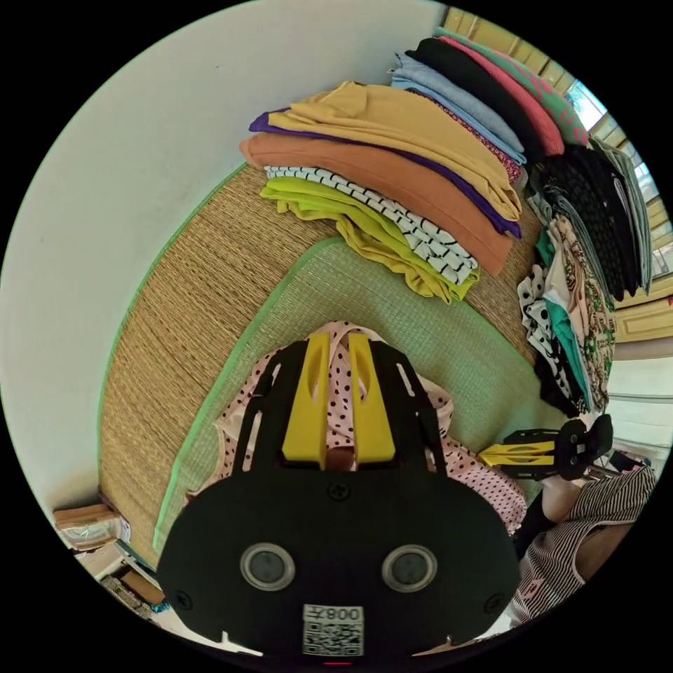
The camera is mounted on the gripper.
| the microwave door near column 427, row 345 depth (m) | microwave door not found |
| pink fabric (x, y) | column 490, row 484 |
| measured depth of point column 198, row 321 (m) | 0.26 |
